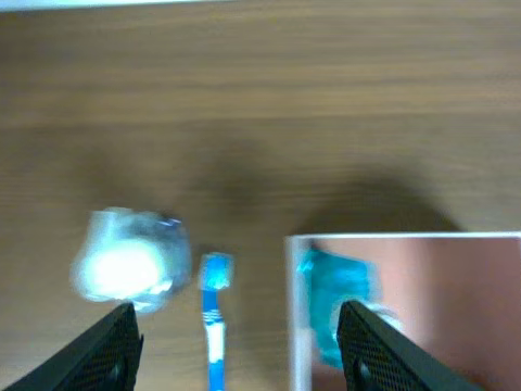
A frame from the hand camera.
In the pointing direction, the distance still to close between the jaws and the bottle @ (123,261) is 0.13m.
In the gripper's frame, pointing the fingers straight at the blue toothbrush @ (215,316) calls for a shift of 0.03m left and 0.20m down.
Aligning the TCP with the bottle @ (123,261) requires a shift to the left.
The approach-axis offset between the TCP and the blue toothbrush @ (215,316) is 0.21m.
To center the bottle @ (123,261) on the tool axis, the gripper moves 0.08m left and 0.07m down.
